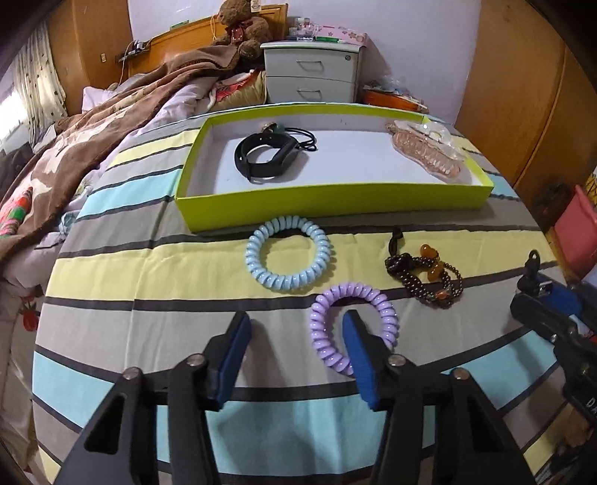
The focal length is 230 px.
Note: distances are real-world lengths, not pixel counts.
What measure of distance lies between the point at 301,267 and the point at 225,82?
0.97 m

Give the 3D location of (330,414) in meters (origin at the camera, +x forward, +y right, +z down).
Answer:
(0.095, 0.018, 0.079)

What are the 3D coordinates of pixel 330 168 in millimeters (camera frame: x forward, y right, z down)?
(197, 32, -81)

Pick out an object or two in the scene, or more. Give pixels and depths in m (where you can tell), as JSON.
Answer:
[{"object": "green box", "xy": [328, 201], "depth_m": 0.149}, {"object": "purple coil band", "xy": [318, 326]}, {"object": "blue coil band", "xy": [287, 255]}, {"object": "striped bed", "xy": [149, 260], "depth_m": 0.145}, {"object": "bead bracelet", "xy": [425, 275]}]

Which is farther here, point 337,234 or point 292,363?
point 337,234

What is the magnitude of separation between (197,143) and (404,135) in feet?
0.68

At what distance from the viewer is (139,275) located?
13.9 centimetres

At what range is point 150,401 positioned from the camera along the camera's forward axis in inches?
2.38

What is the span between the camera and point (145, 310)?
124 mm

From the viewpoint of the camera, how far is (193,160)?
6.72 inches

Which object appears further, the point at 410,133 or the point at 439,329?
the point at 410,133

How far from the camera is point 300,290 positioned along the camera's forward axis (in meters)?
0.13

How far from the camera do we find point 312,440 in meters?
0.09

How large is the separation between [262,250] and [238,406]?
0.316 ft

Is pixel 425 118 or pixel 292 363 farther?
pixel 425 118

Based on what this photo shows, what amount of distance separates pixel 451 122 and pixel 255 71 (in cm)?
115.0

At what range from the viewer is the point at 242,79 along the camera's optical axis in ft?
2.46

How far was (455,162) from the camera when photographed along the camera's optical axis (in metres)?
0.17
